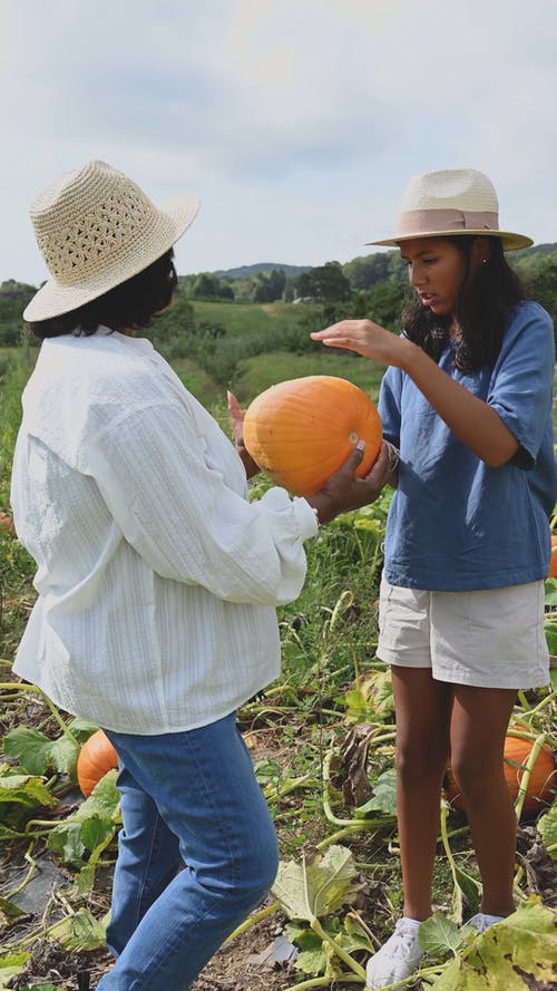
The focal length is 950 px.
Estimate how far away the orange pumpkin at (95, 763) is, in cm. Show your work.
Endpoints: (99, 730), (85, 797)
Actual size ≈ 20.9 cm
Size in pixels = sqrt((99 - 85)^2 + (797 - 730)^2) = 68 px
Distance from the camera = focal length * actual size / size in pixels = 950 * 20.9 / 68 = 292.0 cm
